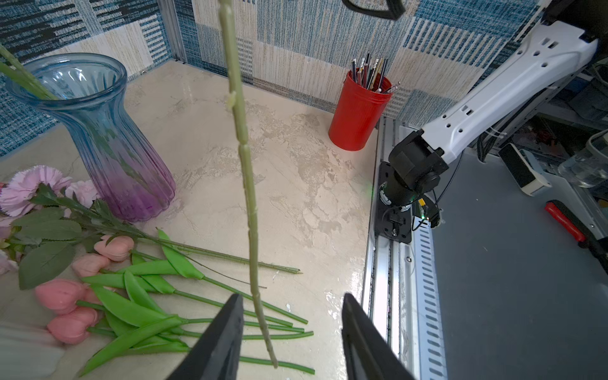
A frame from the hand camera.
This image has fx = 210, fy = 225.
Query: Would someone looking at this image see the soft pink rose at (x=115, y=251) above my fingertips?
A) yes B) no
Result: A) yes
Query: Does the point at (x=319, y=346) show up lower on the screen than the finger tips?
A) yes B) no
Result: A) yes
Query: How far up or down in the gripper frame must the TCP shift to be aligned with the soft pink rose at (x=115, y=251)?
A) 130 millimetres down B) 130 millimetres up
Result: A) 130 millimetres down
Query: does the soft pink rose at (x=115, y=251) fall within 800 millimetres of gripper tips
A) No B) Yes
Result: B) Yes
